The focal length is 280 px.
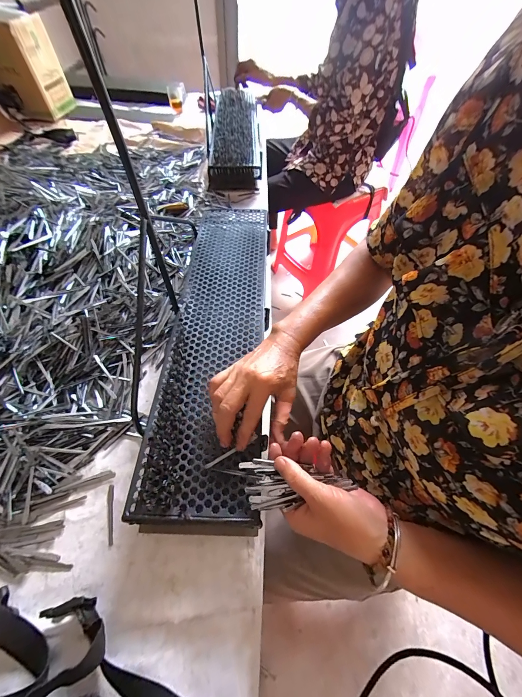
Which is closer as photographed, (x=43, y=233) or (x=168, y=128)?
(x=43, y=233)

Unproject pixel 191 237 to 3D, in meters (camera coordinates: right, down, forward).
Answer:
(-0.167, -0.265, 0.663)

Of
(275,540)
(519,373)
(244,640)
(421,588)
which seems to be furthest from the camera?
(275,540)

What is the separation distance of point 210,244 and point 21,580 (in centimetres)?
56.1

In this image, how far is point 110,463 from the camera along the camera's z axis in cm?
38.0

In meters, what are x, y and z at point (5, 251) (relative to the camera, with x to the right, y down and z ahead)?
(-0.421, -0.159, 0.459)

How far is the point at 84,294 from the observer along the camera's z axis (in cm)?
49.7

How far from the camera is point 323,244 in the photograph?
1.183m

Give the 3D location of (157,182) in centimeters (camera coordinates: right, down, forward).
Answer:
(-29.6, -47.2, 79.3)

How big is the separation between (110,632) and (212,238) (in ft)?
1.957

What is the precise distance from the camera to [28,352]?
0.434 metres

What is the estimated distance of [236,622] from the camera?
0.951 ft

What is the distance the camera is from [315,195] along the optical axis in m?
1.082

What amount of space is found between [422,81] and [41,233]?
234.9cm

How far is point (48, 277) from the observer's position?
490 millimetres

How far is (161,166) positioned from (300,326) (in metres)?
0.838

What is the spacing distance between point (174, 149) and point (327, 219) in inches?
23.71

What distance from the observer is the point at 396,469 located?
303 mm

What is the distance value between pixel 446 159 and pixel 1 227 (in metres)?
0.653

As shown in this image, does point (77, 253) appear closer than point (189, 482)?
No

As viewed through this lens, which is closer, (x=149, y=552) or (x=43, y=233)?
(x=149, y=552)

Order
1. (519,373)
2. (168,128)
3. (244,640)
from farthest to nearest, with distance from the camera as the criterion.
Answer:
(168,128)
(244,640)
(519,373)

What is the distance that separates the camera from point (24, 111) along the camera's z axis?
1.002 metres
